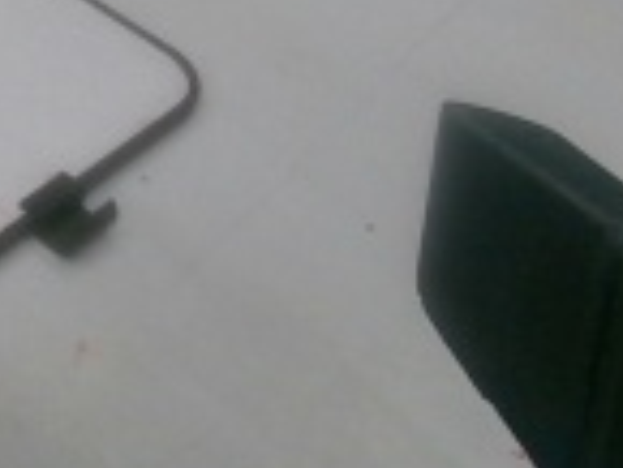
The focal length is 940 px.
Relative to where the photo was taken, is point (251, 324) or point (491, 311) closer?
point (491, 311)

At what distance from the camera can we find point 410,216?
27.1 cm

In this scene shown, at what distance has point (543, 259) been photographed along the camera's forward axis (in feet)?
0.295

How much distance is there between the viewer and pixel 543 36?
1.186ft

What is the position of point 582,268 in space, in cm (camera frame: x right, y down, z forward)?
(2.2, 0.3, 8.5)

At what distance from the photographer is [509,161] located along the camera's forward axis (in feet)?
0.310

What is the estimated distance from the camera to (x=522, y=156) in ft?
0.307

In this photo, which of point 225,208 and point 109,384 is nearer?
point 109,384

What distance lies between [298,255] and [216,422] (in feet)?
0.186

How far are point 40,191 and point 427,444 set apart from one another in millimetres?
106

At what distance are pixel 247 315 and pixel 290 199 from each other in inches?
1.73

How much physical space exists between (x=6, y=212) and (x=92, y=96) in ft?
0.169

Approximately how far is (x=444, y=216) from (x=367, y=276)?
0.145 m

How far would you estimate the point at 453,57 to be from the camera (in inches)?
13.07

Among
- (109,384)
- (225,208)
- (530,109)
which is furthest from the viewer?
(530,109)

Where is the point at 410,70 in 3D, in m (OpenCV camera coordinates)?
(0.032, -0.054, 0.318)

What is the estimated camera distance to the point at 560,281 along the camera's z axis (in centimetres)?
8.8

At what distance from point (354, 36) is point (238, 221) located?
4.13 inches

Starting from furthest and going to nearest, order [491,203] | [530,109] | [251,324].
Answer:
[530,109], [251,324], [491,203]

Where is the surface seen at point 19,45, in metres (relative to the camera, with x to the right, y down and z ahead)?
(-0.084, -0.054, 0.258)

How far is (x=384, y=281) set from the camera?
0.823 feet

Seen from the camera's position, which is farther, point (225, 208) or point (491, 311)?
point (225, 208)

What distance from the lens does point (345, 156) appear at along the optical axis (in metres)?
0.278
